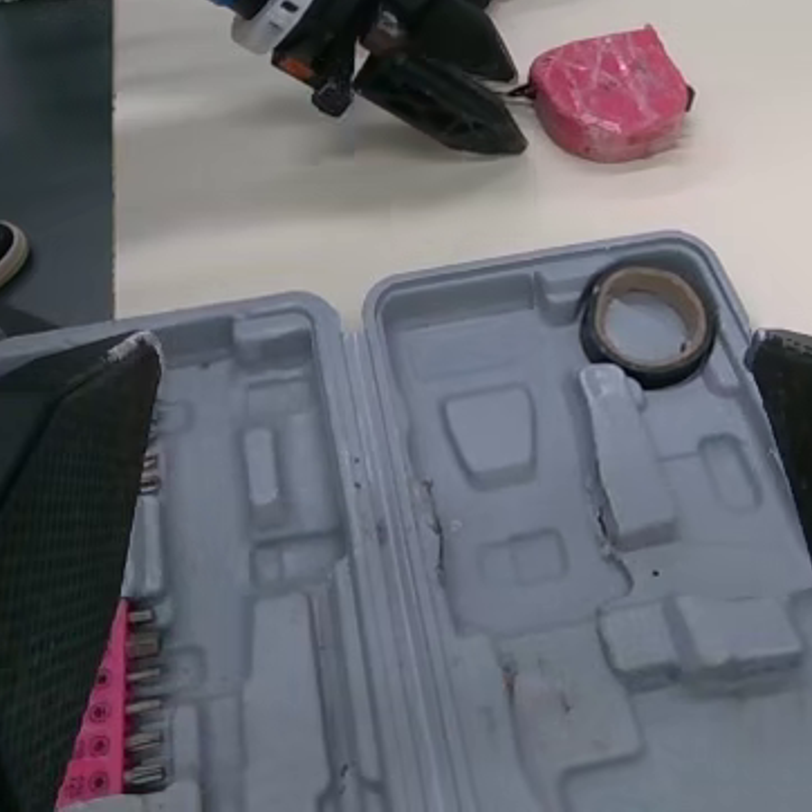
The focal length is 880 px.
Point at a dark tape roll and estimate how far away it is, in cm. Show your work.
Pixel: (626, 279)
Endpoints: (587, 294), (707, 354)
Span in pixels = sqrt((707 - 587)**2 + (354 - 294)**2) = 134 px
Actual span ~ 4.3 cm
Depth = focal length * actual span / span in pixels = 880 * 4.3 / 134 = 28.2 cm
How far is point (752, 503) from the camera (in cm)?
25.2
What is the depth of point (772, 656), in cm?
22.7
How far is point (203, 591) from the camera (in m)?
0.24
